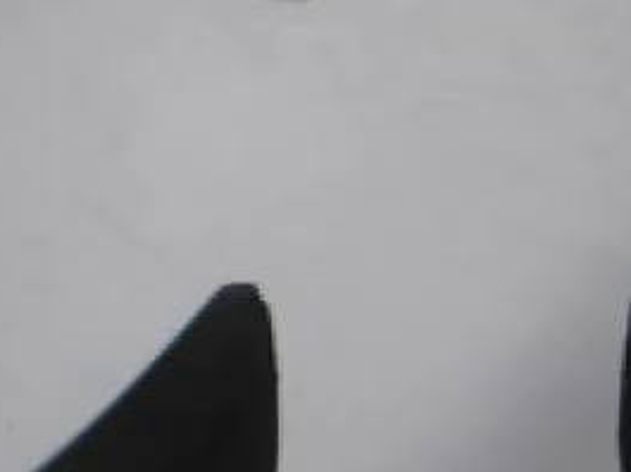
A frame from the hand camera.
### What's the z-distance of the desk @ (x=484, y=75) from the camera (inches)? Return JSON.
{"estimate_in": 12}

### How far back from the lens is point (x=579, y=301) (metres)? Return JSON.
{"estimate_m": 0.30}

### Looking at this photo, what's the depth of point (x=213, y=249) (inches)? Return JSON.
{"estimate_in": 12}

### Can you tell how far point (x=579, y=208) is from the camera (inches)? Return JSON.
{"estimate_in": 12}

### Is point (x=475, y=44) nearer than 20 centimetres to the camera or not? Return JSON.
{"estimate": false}

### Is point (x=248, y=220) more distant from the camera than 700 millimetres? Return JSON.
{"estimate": false}

